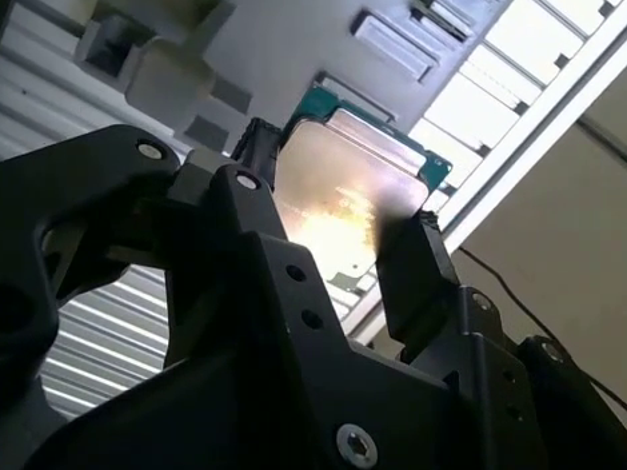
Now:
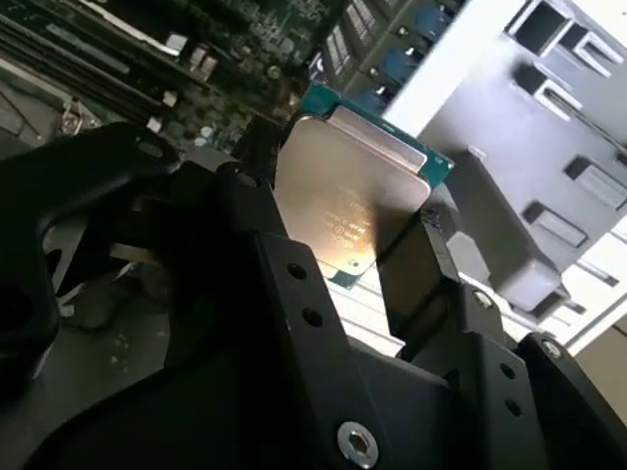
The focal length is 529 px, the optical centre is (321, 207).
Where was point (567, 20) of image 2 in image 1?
out of view
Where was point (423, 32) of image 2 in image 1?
out of view
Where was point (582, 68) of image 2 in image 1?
out of view
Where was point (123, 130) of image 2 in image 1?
on the gripper
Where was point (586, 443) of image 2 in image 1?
on the gripper
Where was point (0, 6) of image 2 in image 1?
out of view
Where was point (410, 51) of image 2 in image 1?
out of view
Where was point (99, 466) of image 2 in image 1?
on the gripper
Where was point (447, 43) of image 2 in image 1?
out of view
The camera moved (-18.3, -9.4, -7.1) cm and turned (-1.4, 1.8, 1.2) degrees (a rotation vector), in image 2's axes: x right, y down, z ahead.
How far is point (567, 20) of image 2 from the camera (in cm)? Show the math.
In image 1: out of view, so can't triangulate
Depth ≈ 30.8 cm
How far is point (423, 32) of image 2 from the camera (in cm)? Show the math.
In image 1: out of view, so can't triangulate
Depth ≈ 20.7 cm
